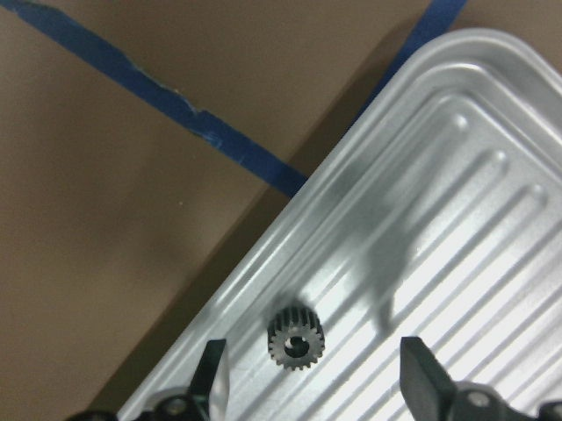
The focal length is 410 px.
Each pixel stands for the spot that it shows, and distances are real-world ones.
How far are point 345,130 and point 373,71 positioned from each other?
22 mm

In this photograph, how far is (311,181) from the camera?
5.41 inches

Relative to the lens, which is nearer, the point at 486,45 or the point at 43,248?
the point at 486,45

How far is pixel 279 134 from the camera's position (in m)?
0.147

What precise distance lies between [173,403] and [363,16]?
13.2cm

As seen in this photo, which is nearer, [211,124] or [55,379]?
[211,124]

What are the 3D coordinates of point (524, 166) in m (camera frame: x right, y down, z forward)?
(0.087, -0.016, 0.146)

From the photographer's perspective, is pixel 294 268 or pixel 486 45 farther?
pixel 294 268

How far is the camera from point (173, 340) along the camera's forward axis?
0.167 m

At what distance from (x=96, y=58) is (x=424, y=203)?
128mm

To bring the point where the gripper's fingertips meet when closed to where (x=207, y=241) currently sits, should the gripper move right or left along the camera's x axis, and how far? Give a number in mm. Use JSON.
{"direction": "left", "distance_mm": 41}

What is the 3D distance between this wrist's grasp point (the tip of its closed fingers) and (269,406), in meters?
0.032

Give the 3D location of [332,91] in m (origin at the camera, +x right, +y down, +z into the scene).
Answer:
(0.017, -0.042, 0.143)

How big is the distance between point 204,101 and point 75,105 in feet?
0.152

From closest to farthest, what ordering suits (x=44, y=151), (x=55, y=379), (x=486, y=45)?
(x=486, y=45) → (x=44, y=151) → (x=55, y=379)

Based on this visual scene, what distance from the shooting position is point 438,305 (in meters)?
0.159

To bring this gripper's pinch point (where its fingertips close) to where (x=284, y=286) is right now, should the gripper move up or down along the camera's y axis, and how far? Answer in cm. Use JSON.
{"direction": "up", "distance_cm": 2.8}

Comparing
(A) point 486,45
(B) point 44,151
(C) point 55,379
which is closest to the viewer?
(A) point 486,45

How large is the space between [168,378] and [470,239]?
0.430ft

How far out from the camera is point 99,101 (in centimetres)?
14.6

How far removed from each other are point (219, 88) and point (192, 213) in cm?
4.7

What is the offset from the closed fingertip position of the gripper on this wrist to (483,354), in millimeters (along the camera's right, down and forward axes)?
(69, 0, 3)

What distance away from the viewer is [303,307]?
0.525 feet

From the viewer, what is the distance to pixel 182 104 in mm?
145

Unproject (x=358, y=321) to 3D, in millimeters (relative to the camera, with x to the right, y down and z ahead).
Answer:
(30, 44, 161)

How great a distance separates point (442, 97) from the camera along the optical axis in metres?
0.142

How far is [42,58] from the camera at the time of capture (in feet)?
0.468
